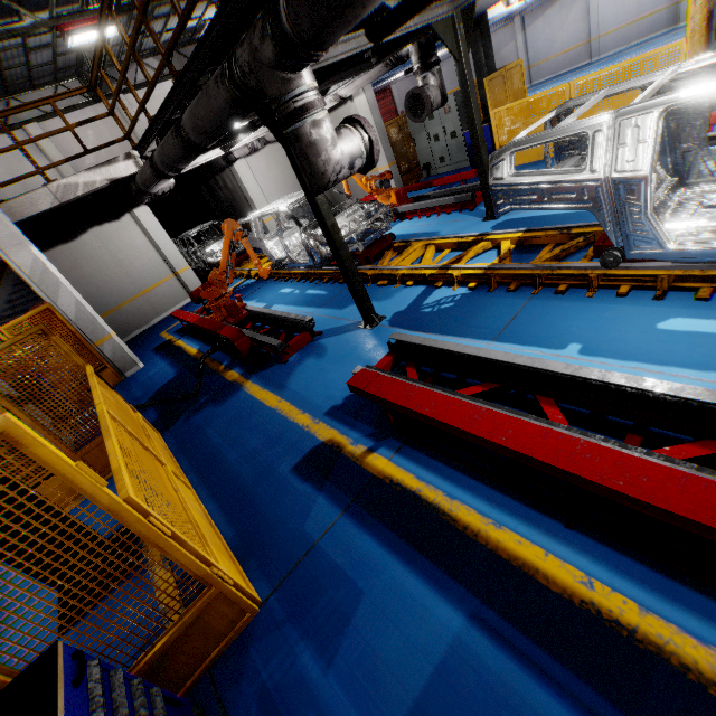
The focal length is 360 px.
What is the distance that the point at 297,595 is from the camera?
281 centimetres

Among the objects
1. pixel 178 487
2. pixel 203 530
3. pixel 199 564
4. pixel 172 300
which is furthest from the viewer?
pixel 172 300

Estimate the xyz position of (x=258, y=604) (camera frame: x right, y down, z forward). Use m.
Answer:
(-0.79, 1.97, 2.87)

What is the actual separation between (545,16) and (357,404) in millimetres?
29237

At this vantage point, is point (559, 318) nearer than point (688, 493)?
No

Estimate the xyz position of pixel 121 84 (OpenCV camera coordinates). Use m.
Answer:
(-4.44, -5.13, 6.72)

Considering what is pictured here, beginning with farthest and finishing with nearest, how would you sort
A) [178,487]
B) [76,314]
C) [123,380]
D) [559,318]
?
1. [123,380]
2. [76,314]
3. [559,318]
4. [178,487]

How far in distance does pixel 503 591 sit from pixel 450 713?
27.8 inches

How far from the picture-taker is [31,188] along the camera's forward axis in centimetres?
1580

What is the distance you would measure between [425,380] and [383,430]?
0.77m

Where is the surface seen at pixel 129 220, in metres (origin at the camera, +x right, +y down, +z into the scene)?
(-7.33, -4.39, 11.48)

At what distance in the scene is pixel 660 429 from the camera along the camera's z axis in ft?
8.62

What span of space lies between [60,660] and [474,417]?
273cm

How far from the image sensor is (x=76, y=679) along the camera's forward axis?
1.71 meters

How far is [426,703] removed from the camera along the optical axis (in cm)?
202

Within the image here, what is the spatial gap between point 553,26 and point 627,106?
27028mm

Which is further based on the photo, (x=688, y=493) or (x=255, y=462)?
(x=255, y=462)

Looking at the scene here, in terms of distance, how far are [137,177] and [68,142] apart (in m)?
13.2

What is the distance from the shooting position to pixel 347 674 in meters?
2.28

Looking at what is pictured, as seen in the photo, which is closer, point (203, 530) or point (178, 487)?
point (203, 530)

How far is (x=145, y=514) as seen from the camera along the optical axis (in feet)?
7.21

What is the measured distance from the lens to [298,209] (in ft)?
34.4

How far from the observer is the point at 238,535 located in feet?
11.5
